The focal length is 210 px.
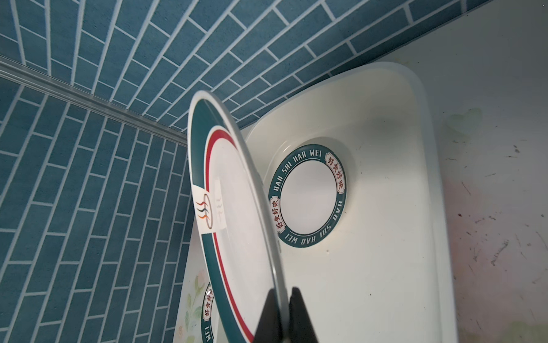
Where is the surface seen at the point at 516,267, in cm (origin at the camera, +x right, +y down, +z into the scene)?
(24.1, 8.9, 19.1)

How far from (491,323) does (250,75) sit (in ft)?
1.71

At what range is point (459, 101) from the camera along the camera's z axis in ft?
0.87

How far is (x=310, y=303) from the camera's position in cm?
32.1

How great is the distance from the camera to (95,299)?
21.90 inches

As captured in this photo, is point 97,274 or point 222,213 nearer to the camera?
point 222,213

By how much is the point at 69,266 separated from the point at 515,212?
861 millimetres

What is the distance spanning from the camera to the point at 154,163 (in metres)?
0.72

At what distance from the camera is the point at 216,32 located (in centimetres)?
38.7

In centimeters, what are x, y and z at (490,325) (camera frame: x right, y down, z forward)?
(21.8, 14.4, 19.2)

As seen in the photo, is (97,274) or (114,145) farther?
(114,145)

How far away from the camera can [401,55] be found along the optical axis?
338 millimetres

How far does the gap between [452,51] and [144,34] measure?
513mm

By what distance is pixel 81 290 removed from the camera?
543 millimetres

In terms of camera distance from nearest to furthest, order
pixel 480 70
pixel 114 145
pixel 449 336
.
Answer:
pixel 449 336 → pixel 480 70 → pixel 114 145

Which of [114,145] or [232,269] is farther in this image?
[114,145]

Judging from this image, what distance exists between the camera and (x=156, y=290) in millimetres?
657

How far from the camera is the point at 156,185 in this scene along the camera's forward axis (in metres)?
0.71

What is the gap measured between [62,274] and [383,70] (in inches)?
31.42

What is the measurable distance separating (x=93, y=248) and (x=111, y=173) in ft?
0.65

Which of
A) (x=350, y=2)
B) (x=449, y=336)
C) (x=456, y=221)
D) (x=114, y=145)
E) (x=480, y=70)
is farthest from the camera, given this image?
(x=114, y=145)

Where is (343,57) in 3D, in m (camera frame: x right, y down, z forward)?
(0.135, -0.204, 0.403)

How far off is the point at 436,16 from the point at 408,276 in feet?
1.18
